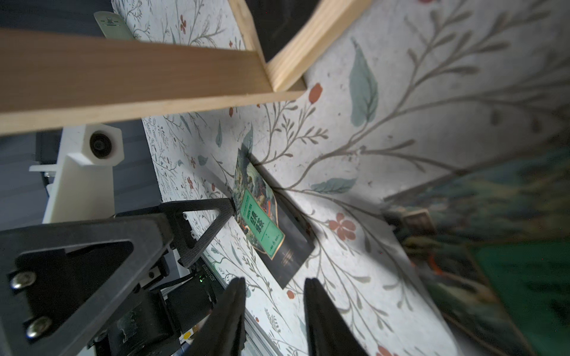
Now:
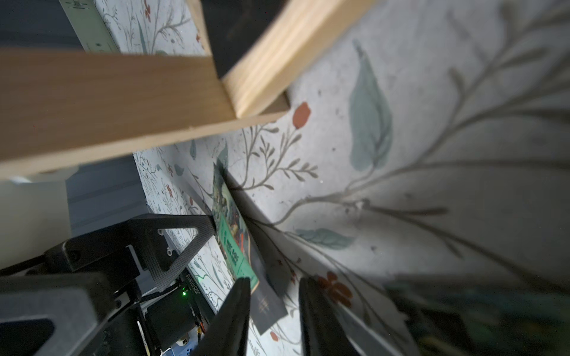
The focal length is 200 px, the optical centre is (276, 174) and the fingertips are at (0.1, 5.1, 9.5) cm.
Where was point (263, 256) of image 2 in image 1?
[289, 214]
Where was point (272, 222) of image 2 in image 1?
[291, 184]
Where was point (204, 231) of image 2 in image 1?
[225, 211]
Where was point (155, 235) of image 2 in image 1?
[181, 219]
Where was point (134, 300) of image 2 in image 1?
[163, 275]
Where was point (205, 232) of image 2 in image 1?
[226, 212]
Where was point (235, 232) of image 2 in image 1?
[262, 201]
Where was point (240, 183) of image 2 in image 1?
[263, 158]
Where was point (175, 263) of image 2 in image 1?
[199, 241]
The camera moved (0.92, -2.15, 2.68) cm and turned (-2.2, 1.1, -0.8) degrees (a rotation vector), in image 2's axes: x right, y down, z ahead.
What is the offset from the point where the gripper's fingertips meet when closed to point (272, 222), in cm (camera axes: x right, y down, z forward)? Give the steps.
In image 1: (291, 184)
Lens distortion: small, but non-square pixels can throw off triangulation
Estimated depth ≈ 10.3 cm
Right of the camera ≈ -0.2 cm
Down from the camera ≈ 2.3 cm
From the fingertips = (right, down, depth) - fingertips = (-0.2, 2.3, 10.3) - (0.1, 5.1, 9.5) = (-0.3, -2.8, 0.8) cm
If I closed now, would that point be between the fingertips? no
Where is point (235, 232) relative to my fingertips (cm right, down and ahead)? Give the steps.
In image 1: (262, 201)
Lens distortion: small
Without the rotation = (262, 201) rotated by (2.2, -1.1, 0.8) degrees = (258, 193)
Shift in y = 193 - 232 = -39 px
Pixels from centre = 193 - 174 = 19 px
Depth = (focal length · move down - pixels from centre · move ahead) / shift = (200 · (-2.15) - 19 · 2.68) / (-39) = (-430 - 50.92) / (-39) = -480.92 / (-39) = 12.3 cm
Right of the camera ≈ -2.5 cm
Down from the camera ≈ 3.3 cm
From the fingertips = (right, down, depth) - fingertips = (-2.5, 3.3, 12.3) - (0.1, 5.1, 9.5) = (-2.6, -1.8, 2.8) cm
If I closed now, would that point be between the fingertips? no
